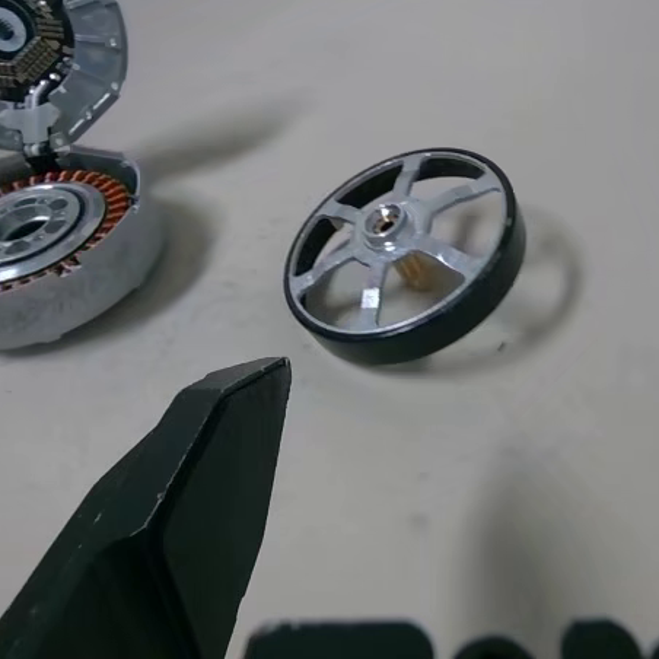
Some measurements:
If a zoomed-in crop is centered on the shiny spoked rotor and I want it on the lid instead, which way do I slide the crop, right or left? Left
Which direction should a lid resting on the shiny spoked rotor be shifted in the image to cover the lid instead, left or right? Left
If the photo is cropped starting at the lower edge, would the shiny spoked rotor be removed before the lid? Yes
